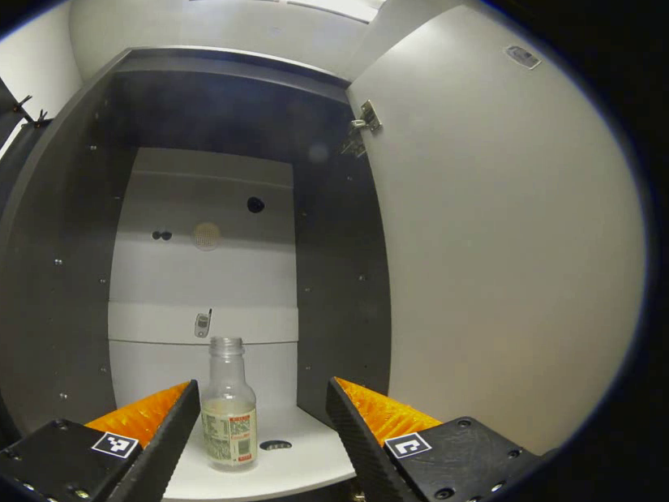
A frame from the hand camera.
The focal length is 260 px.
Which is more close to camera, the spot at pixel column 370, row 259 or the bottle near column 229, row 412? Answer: bottle near column 229, row 412
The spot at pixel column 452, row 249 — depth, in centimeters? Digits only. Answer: 21.3
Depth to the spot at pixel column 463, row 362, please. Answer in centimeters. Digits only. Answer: 18.0
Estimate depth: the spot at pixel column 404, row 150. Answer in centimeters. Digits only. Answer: 26.5
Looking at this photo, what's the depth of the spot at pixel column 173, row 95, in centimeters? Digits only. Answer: 26.4
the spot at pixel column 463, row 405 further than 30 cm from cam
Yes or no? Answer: no
